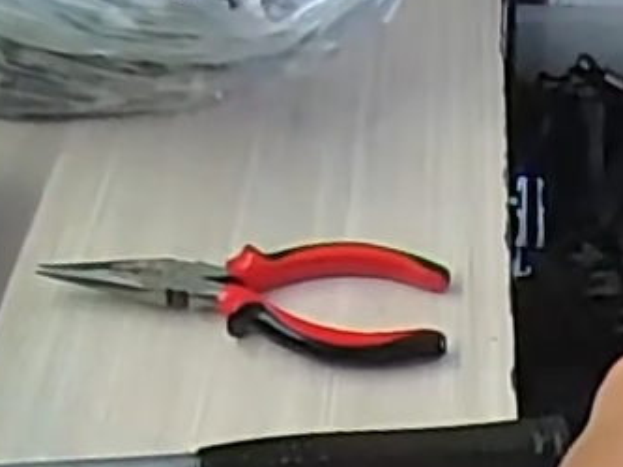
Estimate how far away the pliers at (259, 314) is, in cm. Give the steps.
Opposite edges: (36, 270), (446, 350)
True size across the view ≈ 16.8 cm
Apparent size = √((446 − 36)² + (350 − 270)²) = 418 px
Focal length ≈ 1140 px
Distance = focal length × true size / apparent size = 1140 × 16.8 / 418 = 45.8 cm
